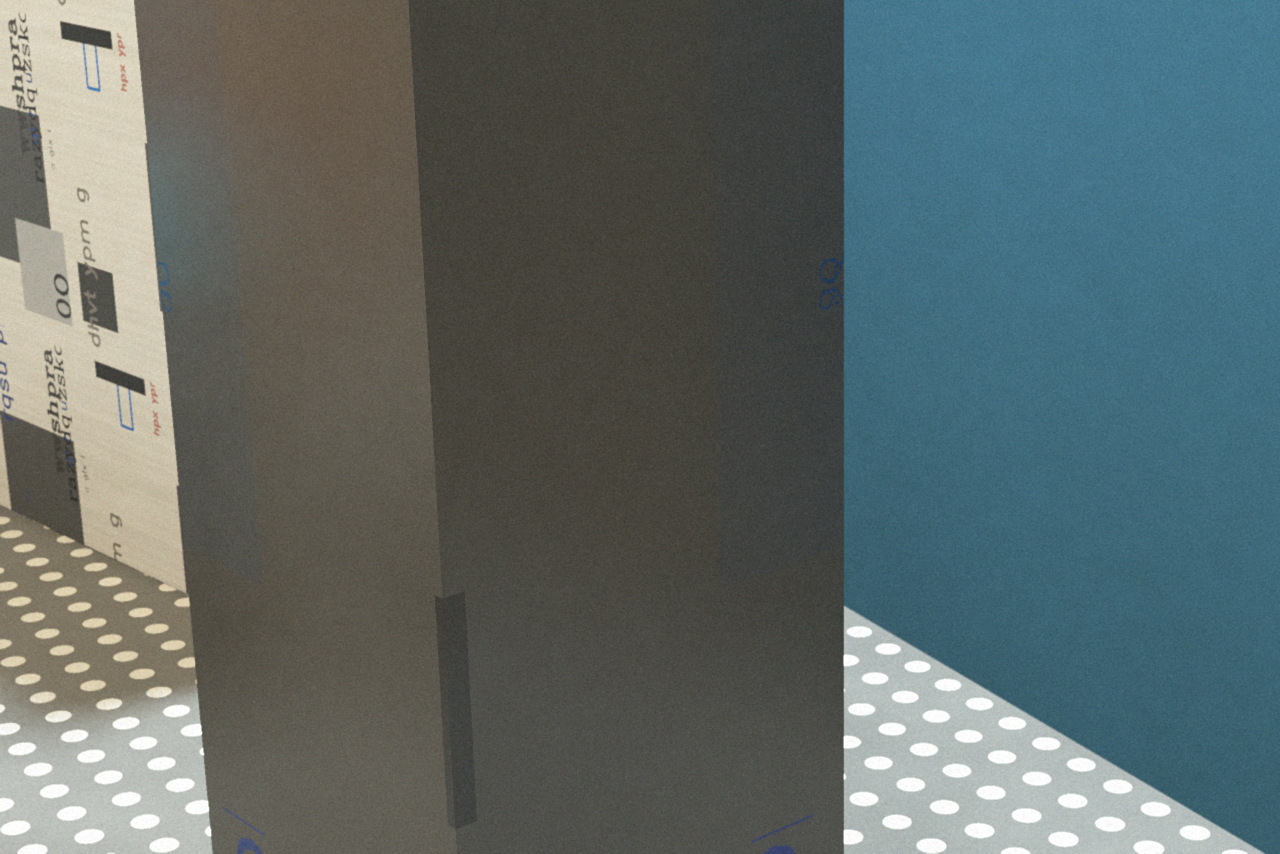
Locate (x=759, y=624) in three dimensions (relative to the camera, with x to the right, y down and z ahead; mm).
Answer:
(17, 29, 364)

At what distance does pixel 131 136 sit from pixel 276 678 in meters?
0.20

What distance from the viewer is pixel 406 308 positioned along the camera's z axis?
315 mm

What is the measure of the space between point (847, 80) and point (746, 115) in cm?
44.6

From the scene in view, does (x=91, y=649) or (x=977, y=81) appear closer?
(x=91, y=649)

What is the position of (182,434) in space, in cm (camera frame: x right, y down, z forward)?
(-6.8, 0.1, 37.0)

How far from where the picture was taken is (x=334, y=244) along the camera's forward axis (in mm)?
325

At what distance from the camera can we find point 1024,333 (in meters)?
0.72

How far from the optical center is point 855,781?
46.8 centimetres

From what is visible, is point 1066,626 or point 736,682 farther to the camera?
point 1066,626

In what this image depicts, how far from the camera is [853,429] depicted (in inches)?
31.94

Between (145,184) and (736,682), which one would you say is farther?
(145,184)

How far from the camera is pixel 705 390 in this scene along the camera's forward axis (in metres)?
0.35

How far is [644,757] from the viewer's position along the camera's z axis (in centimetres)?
35.5

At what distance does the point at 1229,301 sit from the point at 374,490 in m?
0.36

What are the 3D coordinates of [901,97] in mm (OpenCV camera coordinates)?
(79, -99, 753)

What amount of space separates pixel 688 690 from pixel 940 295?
0.41 m

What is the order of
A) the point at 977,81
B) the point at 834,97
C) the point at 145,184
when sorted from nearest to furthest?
the point at 834,97
the point at 145,184
the point at 977,81

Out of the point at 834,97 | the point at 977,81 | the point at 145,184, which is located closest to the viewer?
the point at 834,97

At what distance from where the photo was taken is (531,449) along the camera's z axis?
12.91 inches

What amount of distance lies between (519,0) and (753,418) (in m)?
0.07

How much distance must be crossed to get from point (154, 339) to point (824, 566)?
222mm

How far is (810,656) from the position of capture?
37.2 centimetres
